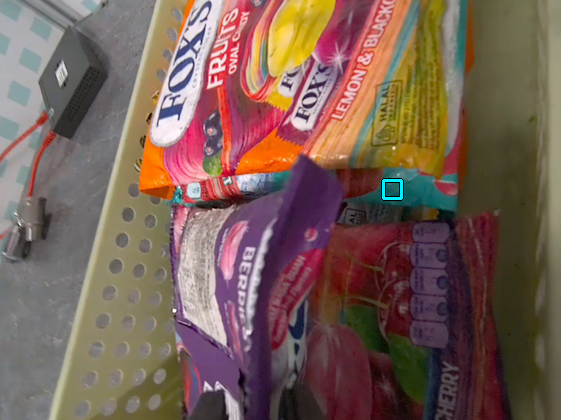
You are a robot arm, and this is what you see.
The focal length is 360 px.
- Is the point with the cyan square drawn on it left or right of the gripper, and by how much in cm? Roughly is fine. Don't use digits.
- Right five centimetres.
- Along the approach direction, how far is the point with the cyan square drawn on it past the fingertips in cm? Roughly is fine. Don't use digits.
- Six centimetres.
